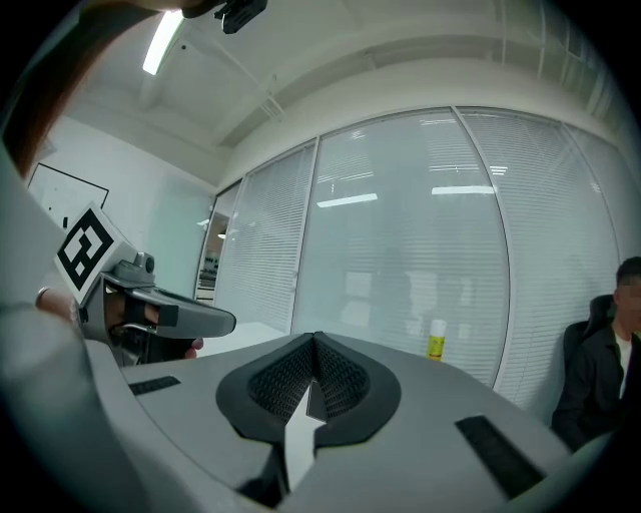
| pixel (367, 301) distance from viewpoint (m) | 0.676 |
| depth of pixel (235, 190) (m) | 1.852 |
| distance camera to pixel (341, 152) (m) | 0.957 |
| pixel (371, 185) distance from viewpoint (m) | 0.788 |
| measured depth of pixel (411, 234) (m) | 0.634 |
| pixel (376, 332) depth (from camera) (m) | 0.622 |
